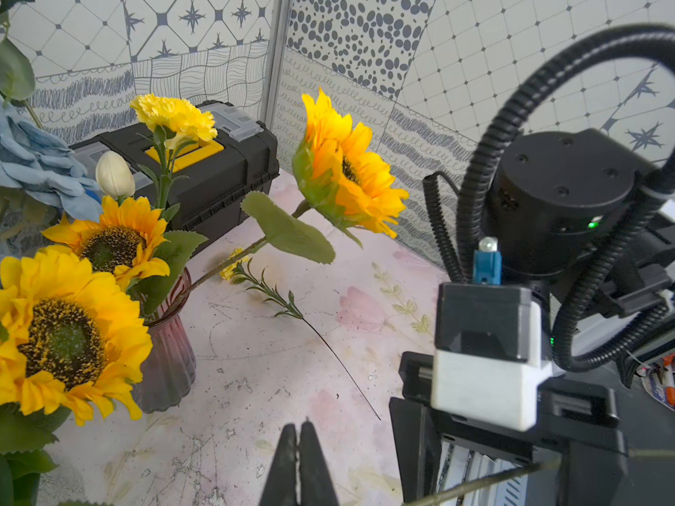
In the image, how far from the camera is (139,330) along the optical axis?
0.627 ft

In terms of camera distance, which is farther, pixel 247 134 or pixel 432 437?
pixel 247 134

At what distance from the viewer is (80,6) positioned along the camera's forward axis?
425mm

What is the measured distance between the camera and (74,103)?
47.5 centimetres

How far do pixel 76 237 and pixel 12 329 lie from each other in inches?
5.70

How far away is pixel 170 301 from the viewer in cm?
32.3

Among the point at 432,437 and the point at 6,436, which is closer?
the point at 6,436

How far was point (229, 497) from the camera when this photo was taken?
0.39 m

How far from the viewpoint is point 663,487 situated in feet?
1.97

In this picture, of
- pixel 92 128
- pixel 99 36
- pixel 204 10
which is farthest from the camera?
pixel 204 10

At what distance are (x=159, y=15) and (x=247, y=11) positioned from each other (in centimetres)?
22.7

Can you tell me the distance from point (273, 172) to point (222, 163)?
0.16m

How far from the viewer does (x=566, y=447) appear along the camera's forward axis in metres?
0.16

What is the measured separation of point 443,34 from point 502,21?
9.7cm

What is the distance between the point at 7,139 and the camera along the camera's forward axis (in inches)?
5.88

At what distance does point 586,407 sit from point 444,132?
0.65 m

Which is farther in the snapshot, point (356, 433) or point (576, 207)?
point (356, 433)

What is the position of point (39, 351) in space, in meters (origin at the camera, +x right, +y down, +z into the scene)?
(-0.141, 0.044, 0.136)

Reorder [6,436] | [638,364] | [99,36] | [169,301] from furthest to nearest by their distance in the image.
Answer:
[638,364] > [99,36] > [169,301] > [6,436]

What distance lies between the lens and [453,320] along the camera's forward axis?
0.12 meters

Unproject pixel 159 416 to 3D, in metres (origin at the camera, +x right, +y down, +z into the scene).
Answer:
(-0.251, 0.215, 0.422)

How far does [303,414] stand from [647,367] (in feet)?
2.48

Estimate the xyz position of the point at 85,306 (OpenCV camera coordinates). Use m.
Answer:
(-0.146, 0.029, 0.171)
